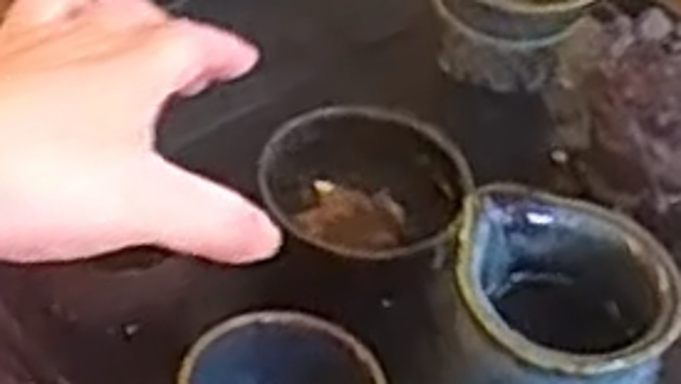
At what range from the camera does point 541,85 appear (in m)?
0.647

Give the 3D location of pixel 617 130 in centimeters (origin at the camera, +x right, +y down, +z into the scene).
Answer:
(10.0, -2.2, 57.8)

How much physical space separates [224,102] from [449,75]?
0.310ft

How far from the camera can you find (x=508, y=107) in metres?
0.645

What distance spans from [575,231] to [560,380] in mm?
60

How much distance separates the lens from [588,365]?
1.468 ft

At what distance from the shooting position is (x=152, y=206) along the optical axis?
0.452 m

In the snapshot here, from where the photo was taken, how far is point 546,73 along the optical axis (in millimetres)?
649

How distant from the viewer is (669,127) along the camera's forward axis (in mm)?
571

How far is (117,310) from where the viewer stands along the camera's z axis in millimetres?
529

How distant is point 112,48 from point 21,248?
2.90 inches

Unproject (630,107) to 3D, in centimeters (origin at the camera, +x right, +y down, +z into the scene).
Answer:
(10.3, -3.0, 56.9)

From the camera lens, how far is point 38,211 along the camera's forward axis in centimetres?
42.7

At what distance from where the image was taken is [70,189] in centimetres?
43.4

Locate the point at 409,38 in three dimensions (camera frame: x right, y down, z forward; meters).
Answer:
(0.029, -0.065, 0.672)

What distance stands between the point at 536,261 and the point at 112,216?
13.7cm
